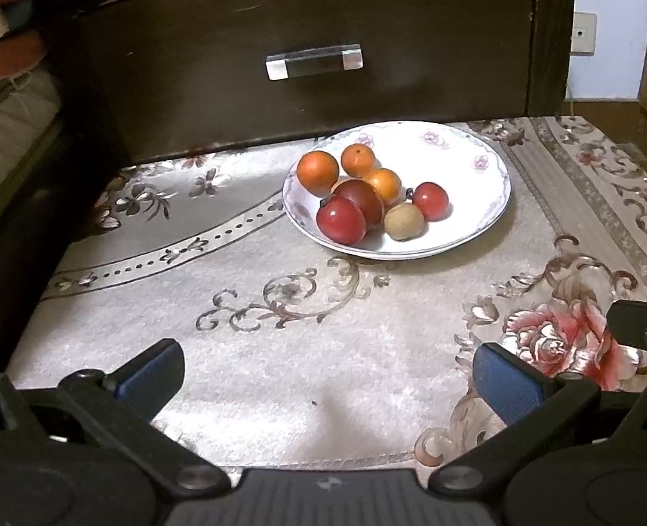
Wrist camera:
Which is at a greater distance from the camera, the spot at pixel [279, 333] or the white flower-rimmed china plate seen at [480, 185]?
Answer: the white flower-rimmed china plate seen at [480, 185]
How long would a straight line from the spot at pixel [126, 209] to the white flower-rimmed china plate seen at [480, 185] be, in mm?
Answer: ~333 millimetres
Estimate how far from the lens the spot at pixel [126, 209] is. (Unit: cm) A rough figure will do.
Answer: ~41 centimetres
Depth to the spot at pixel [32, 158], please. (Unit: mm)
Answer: ~365 millimetres
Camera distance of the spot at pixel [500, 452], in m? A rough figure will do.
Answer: ~0.07 metres
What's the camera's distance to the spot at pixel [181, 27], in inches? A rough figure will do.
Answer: ~14 inches
